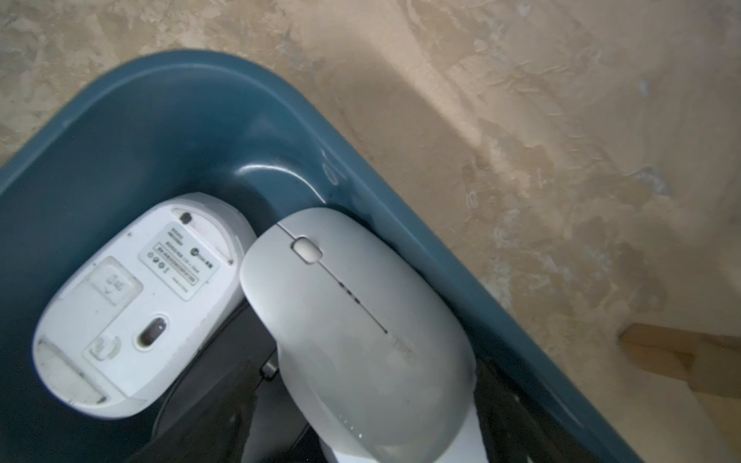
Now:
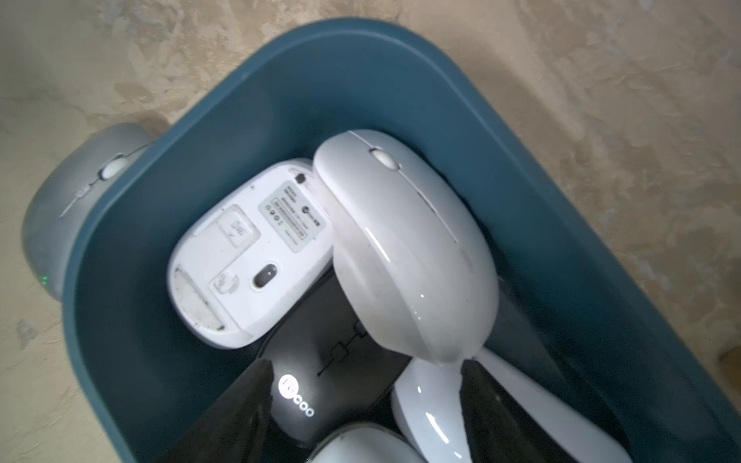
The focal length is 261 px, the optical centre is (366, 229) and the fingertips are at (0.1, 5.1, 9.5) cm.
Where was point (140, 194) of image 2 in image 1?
out of view
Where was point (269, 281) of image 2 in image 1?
[158, 336]
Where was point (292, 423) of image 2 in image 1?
out of view
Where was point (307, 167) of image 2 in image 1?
[194, 204]
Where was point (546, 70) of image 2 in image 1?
[440, 79]
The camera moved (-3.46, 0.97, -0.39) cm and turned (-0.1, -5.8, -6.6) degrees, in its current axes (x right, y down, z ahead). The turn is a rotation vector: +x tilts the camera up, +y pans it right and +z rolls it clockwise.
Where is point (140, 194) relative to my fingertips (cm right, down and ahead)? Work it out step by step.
Match in image 1: out of view, so can't triangulate
Depth by eye ≈ 10.1 cm
Right of the camera = (x - centre x) · depth / focal length = (140 - 366) · 10.1 / 261 = -8.7 cm
Down from the camera = (y - centre y) · depth / focal length = (194 - 229) · 10.1 / 261 = -1.4 cm
From the fingertips = (right, down, depth) - fingertips = (-8.7, -1.4, 10.1) - (0.1, 5.1, 9.5) = (-8.8, -6.5, 0.6) cm
Would the fingertips close on that exact spot? no
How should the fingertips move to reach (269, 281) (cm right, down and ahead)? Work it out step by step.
Match in image 1: (158, 336)
Lens distortion: small
Without the rotation = (158, 336) rotated by (0.1, 5.8, 6.6) degrees = (188, 306)
Parallax in x = 188 - 269 = -81 px
Pixels from centre = 188 - 366 = -178 px
Depth = (focal length · move right - pixels from centre · move ahead) / parallax = (261 · (-3.46) - (-178) · (-0.39)) / (-81) = (-903.06 - 69.42) / (-81) = -972.48 / (-81) = 12.0 cm
Right of the camera ≈ -4.4 cm
Down from the camera ≈ 2.2 cm
From the fingertips = (right, down, depth) - fingertips = (-4.4, 2.2, 12.0) - (0.1, 5.1, 9.5) = (-4.5, -2.9, 2.5) cm
Would the fingertips close on that exact spot? no
